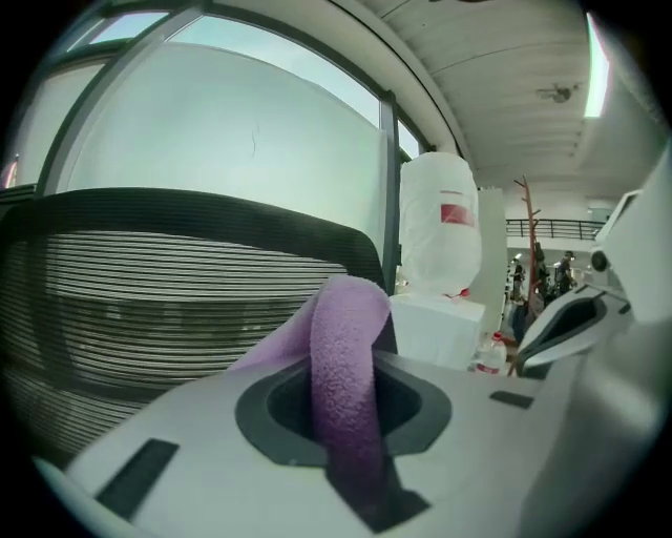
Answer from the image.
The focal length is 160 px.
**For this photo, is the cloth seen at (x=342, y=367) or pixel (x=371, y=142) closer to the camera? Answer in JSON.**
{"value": "cloth seen at (x=342, y=367)"}

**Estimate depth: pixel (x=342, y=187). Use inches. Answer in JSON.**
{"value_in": 31.9}

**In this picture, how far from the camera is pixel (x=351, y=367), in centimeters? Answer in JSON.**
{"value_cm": 7.1}

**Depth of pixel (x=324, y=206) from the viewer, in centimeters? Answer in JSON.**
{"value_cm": 75.5}

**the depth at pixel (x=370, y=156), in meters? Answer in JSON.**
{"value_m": 0.925}

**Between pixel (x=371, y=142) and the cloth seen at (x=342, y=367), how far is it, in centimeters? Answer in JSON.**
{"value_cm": 129.2}

